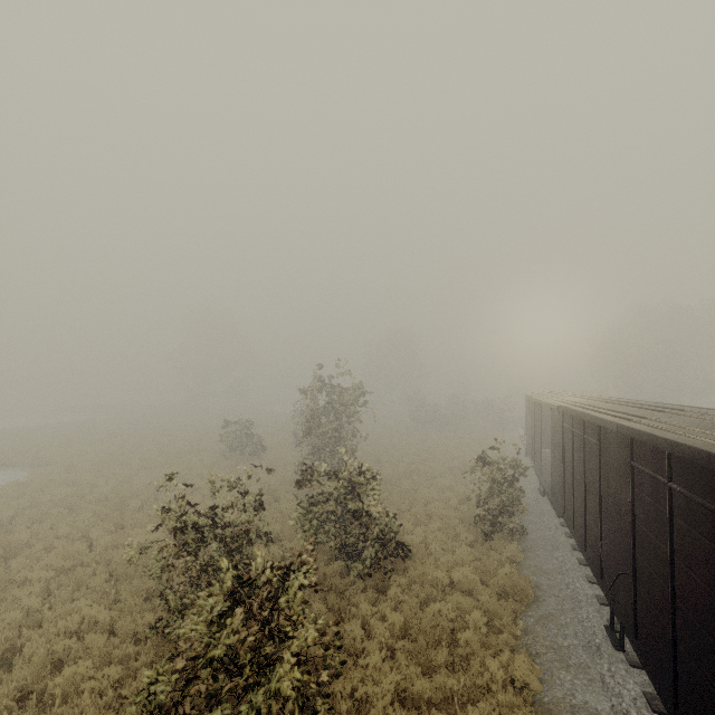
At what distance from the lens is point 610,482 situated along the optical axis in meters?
7.06

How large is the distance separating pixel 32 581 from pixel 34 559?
5.69 feet

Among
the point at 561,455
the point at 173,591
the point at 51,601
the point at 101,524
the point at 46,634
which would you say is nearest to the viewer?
the point at 173,591

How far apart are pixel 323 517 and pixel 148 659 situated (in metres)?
4.74

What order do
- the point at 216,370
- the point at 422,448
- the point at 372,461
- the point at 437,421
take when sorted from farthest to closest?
1. the point at 216,370
2. the point at 437,421
3. the point at 422,448
4. the point at 372,461

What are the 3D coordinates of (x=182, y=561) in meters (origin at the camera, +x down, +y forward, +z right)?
(3.89, 6.81, -3.33)

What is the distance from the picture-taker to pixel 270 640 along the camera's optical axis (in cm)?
529

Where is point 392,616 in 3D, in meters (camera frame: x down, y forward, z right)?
(6.27, 8.66, 0.85)

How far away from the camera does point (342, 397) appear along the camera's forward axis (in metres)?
18.9

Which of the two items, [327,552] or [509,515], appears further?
[509,515]

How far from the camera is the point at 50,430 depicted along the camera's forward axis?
33781 millimetres

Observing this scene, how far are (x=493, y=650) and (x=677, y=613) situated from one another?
15.6 ft

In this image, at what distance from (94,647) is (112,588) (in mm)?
2911

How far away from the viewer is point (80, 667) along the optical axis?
22.3 feet

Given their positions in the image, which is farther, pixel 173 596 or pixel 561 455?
pixel 561 455

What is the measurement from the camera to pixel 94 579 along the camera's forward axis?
1020 cm

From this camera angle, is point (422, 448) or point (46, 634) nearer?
point (46, 634)

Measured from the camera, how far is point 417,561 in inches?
461

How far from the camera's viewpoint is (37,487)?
17734 mm

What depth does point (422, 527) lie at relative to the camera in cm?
1425
